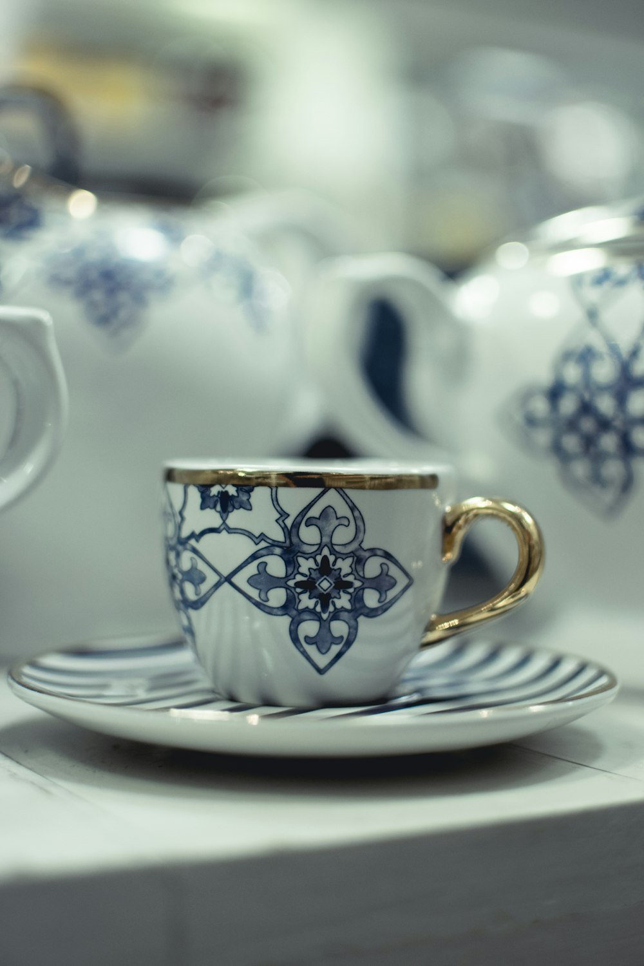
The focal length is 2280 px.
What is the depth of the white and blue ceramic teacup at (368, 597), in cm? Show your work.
Edges: (166, 567), (544, 562)
True size: about 8.2 cm
Size in pixels = sqrt((544 - 166)^2 + (567 - 562)^2) = 378 px
Depth = focal length * true size / size in pixels = 2280 * 8.2 / 378 = 49.5 cm
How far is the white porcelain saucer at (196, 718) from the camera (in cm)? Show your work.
Edges: (15, 695), (617, 680)
True size: about 13.1 cm
Size in pixels = sqrt((617 - 15)^2 + (695 - 680)^2) = 602 px
Depth = focal length * true size / size in pixels = 2280 * 13.1 / 602 = 49.6 cm
